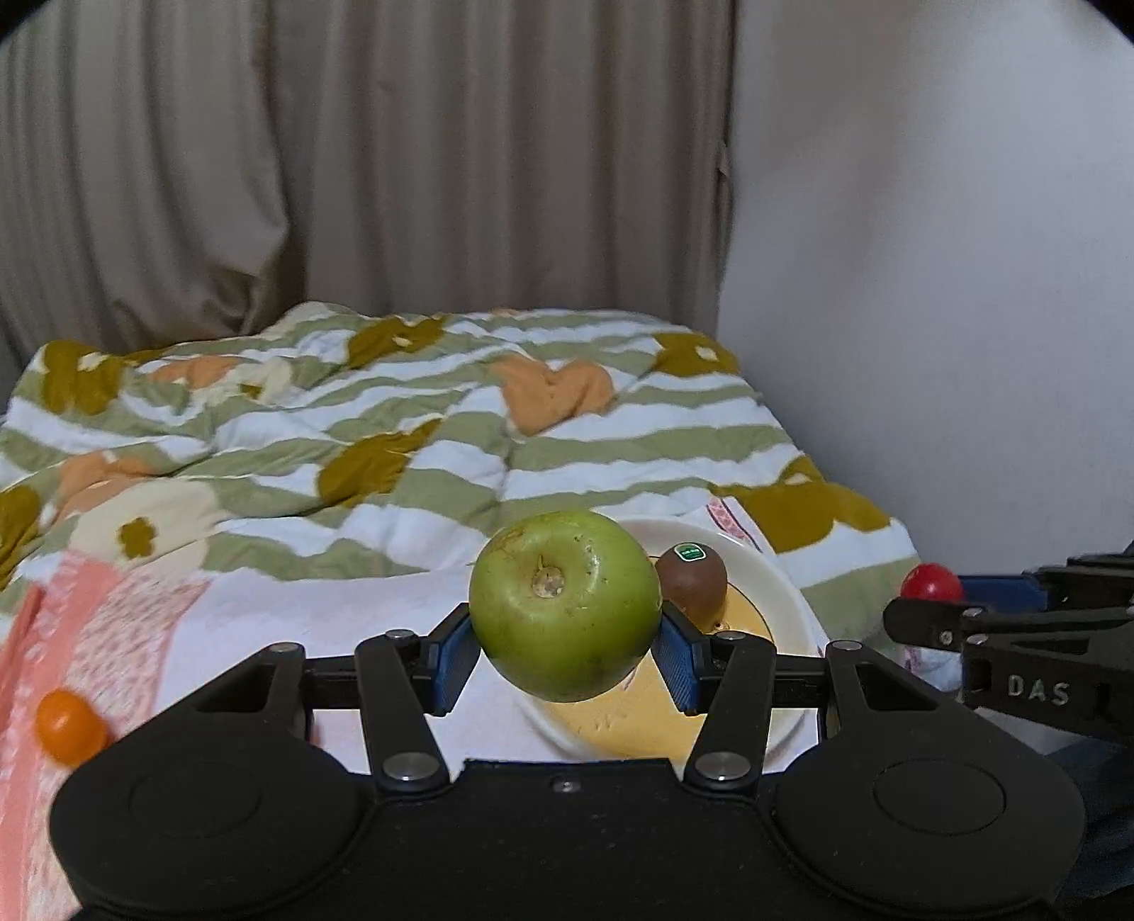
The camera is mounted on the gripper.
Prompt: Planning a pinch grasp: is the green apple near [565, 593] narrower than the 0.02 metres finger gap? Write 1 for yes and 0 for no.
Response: 0

